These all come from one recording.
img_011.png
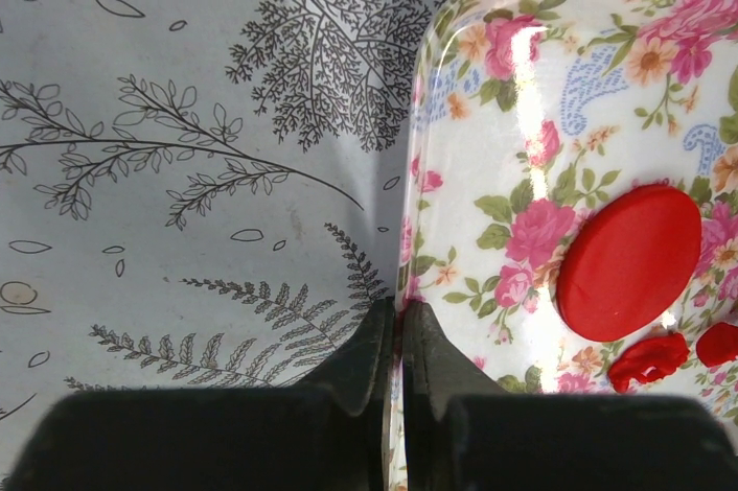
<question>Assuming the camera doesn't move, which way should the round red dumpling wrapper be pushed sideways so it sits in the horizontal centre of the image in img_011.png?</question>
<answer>left</answer>
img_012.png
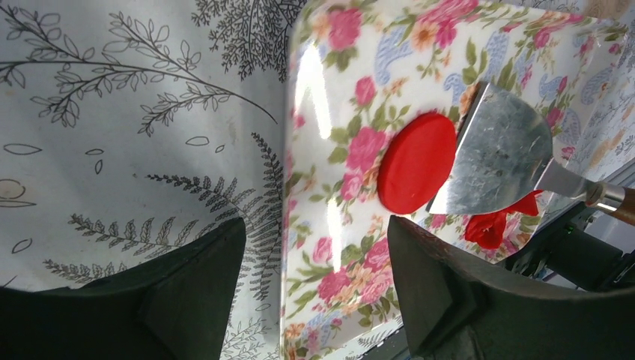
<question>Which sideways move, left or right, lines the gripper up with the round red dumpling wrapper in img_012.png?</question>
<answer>right</answer>
